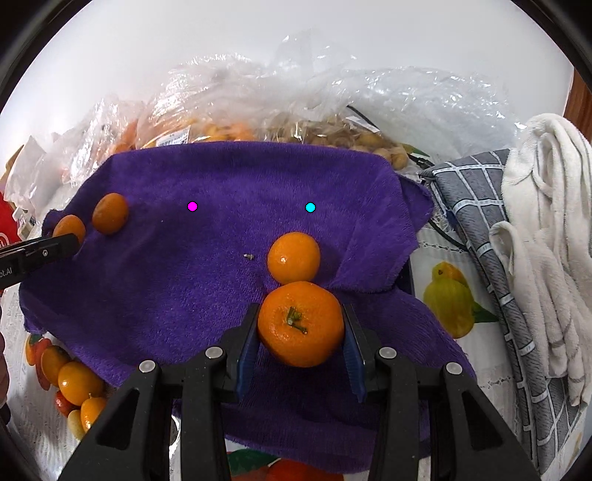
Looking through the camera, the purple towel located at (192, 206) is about 183 millimetres away.
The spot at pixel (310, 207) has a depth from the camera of 184 millimetres.
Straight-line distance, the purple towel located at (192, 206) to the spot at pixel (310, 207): 103 millimetres.
